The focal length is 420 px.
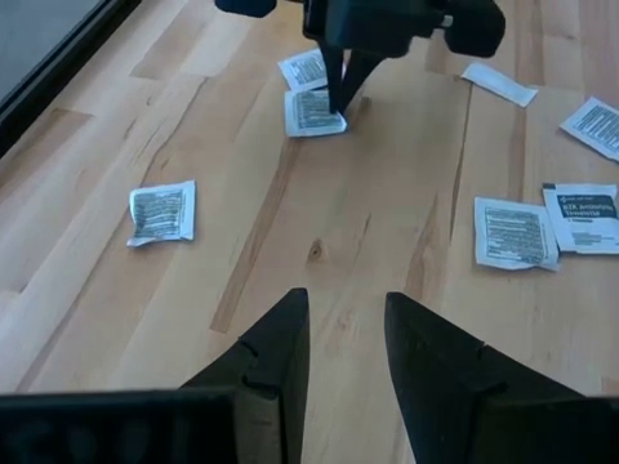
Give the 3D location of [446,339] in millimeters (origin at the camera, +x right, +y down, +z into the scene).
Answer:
(26, 20, 77)

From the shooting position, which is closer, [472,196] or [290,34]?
[472,196]

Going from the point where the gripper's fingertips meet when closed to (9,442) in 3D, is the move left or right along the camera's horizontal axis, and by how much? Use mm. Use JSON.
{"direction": "left", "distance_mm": 37}

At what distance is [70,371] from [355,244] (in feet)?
0.62

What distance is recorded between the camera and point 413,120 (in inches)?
13.08

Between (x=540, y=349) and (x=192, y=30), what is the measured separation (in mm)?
414

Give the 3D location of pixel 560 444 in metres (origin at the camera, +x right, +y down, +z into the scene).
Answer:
(0.026, 0.022, 0.043)

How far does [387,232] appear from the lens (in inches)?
10.96

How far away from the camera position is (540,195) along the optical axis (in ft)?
0.94

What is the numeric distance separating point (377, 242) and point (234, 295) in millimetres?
98

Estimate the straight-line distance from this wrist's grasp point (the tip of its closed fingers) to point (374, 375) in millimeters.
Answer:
137

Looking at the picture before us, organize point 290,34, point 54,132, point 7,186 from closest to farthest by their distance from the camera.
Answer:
point 7,186
point 54,132
point 290,34

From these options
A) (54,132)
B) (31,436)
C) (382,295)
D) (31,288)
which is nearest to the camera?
(31,436)

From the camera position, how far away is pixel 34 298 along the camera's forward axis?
0.27 meters

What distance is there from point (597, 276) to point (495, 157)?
10.6cm

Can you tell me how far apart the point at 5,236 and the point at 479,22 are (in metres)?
0.36

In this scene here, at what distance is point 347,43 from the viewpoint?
23.0 cm

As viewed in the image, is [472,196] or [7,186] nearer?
[472,196]

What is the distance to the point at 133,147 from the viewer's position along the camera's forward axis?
339 mm

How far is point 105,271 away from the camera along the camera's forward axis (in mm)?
279

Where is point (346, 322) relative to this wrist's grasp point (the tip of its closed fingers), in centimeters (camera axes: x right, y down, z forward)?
(1.1, 3.4, 13.8)

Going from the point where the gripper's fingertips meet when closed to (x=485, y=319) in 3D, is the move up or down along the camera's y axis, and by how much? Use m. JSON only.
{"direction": "down", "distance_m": 0.031}

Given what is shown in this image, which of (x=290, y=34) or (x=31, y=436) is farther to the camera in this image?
(x=290, y=34)

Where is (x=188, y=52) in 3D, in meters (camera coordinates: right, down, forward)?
(-0.117, -0.174, 0.404)

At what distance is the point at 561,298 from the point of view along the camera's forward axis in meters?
0.24

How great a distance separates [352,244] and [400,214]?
4.0 cm

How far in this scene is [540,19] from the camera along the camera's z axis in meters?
0.39
